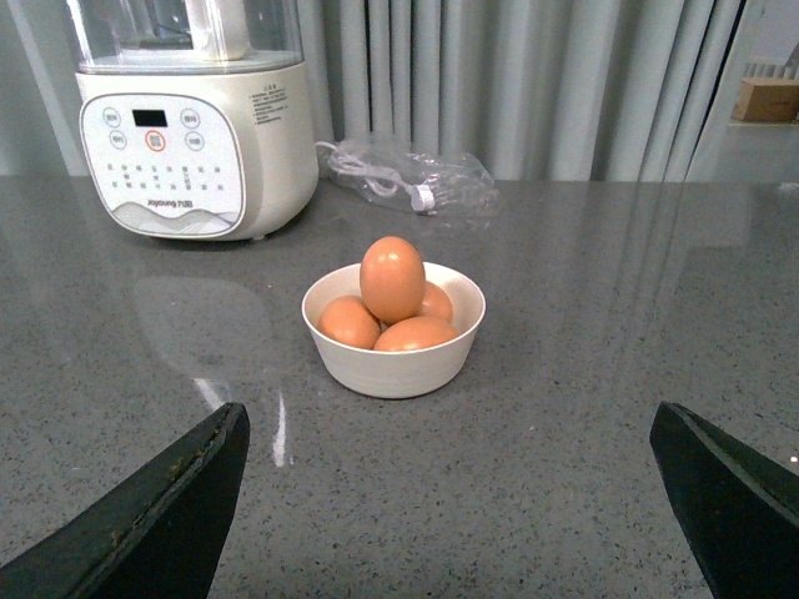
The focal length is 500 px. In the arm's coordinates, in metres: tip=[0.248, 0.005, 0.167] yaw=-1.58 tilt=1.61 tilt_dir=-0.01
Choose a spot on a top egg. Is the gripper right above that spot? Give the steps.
Top egg: at (392, 267)
Spot straight below the gripper: below the image
Error right in the image: about -0.017 m
Error up in the image: about 0.200 m
Image right, in the arm's axes = (cos(yaw), sin(yaw)) = (cos(-1.58), sin(-1.58)) = (-0.009, -1.000)
Image up, in the arm's axes = (-sin(yaw), cos(yaw)) = (1.000, -0.009)
Move = error right * image right + error up * image up = -0.017 * (-0.009, -1.000) + 0.200 * (1.000, -0.009) = (0.200, 0.015) m
Target = tip + move = (0.248, 0.005) + (0.200, 0.015) = (0.448, 0.020) m
Length of the move = sqrt(0.200^2 + 0.015^2) = 0.201 m
Lined up (within 0.02 m)? 0.201 >= 0.02, so no
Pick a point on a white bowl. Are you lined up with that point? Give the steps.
White bowl: at (392, 374)
Spot straight below the gripper: below the image
Error right in the image: about -0.017 m
Error up in the image: about 0.159 m
Image right, in the arm's axes = (cos(yaw), sin(yaw)) = (cos(-1.58), sin(-1.58)) = (-0.009, -1.000)
Image up, in the arm's axes = (-sin(yaw), cos(yaw)) = (1.000, -0.009)
Move = error right * image right + error up * image up = -0.017 * (-0.009, -1.000) + 0.159 * (1.000, -0.009) = (0.159, 0.016) m
Target = tip + move = (0.248, 0.005) + (0.159, 0.016) = (0.407, 0.021) m
Length of the move = sqrt(0.159^2 + 0.016^2) = 0.160 m
Lined up (within 0.02 m)? 0.160 >= 0.02, so no
